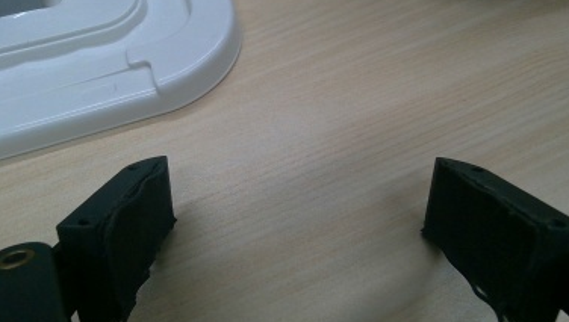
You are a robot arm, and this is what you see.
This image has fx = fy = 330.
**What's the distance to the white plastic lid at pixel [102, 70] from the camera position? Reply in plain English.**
The camera is separated from the white plastic lid at pixel [102, 70] by 120mm.

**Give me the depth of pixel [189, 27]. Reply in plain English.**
The camera sees pixel [189, 27] at a depth of 127mm.

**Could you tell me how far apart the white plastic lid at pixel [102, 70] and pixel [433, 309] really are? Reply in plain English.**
distance from the white plastic lid at pixel [102, 70] to pixel [433, 309] is roughly 139mm

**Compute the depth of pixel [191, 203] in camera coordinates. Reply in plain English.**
The depth of pixel [191, 203] is 109mm.

